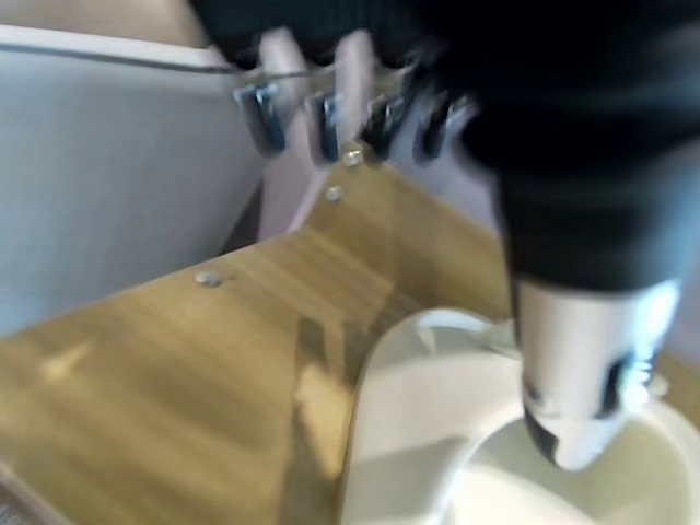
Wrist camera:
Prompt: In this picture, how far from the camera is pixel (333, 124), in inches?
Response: Somewhere near 4.8 inches.

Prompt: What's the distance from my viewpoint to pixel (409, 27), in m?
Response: It's 0.069 meters away.

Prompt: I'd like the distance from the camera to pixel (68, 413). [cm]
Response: It's roughly 11.9 centimeters from the lens.

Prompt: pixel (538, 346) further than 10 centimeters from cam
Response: No

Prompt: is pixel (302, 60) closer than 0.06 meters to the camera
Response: No

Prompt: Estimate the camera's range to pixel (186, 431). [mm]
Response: About 132 millimeters from the camera.

